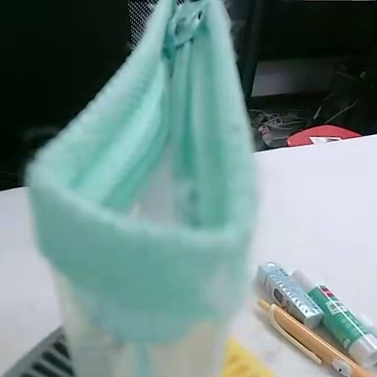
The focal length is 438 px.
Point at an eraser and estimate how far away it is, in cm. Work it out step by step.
Location: (288, 294)
Edges: (260, 266), (315, 327)
Size in pixels = √((315 - 260)² + (327 - 266)²) = 82 px
Real size ≈ 6.2 cm
Depth = focal length × real size / size in pixels = 438 × 6.2 / 82 = 33.1 cm
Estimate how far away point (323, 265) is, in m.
0.374
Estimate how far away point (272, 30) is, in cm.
218.0
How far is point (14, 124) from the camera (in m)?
0.560
